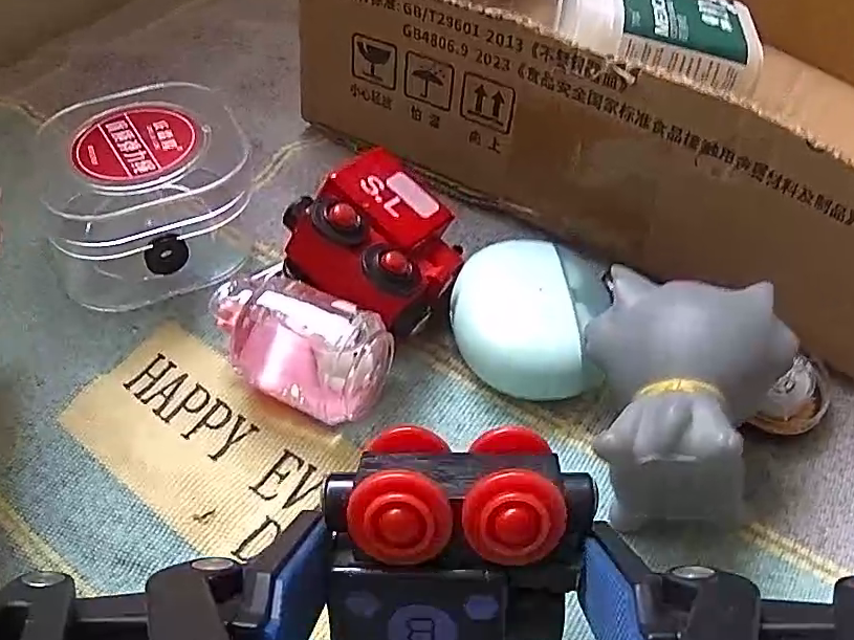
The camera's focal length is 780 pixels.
In a mirrored, selfie-style preview of this shot, which way from the bottle near <322, 355> is the red label near <129, 142>: left or right?
Answer:
Right.
To tow the red label near <129, 142> further from the centre of the photo, which side of it should the rope be tied to, right or left?
Answer:
Left.
When the green label near <659, 9> is spotted before the bottle near <322, 355> during a straight side-to-side glance across the photo, toward which side, left or right, is the glance moving?
Answer:
Left.
If you convert top-origin pixel y to y-up coordinates using y' = height - y, which has the larger y', the bottle near <322, 355> or the red label near <129, 142>?
Answer:
The red label.
